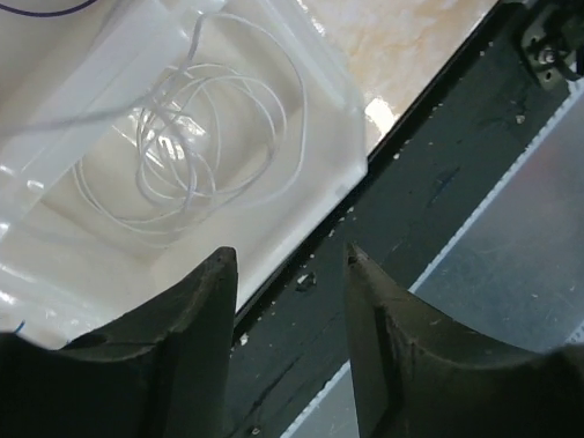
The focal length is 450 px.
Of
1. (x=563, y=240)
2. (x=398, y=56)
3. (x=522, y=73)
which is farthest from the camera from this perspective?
(x=563, y=240)

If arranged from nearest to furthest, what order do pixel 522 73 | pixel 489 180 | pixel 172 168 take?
pixel 172 168 → pixel 522 73 → pixel 489 180

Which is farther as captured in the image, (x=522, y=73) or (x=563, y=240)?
(x=563, y=240)

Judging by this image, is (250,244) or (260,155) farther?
(260,155)

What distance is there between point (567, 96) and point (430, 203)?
0.538 feet

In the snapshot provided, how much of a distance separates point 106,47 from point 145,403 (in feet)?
0.444

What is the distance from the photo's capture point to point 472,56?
1.114ft

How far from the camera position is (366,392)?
0.099 m

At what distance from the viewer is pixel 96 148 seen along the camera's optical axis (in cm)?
24.0

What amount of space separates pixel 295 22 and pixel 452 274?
307 mm

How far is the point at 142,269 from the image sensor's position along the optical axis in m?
0.277

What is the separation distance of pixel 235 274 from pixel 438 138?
0.884 feet

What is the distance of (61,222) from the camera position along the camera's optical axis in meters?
0.237

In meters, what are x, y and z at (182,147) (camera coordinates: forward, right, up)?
(0.261, -0.064, 0.042)

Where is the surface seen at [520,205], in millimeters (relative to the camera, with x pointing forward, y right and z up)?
(443, 224, 14)

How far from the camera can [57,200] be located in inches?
9.49

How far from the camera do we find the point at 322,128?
0.844 feet

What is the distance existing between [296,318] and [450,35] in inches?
9.65

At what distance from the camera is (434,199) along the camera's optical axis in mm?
380

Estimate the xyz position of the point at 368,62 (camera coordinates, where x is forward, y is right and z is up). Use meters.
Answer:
(0.299, 0.051, 0.105)

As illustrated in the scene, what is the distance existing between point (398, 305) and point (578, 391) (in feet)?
0.203

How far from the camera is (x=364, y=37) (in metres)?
0.289

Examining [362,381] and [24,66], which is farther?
[24,66]
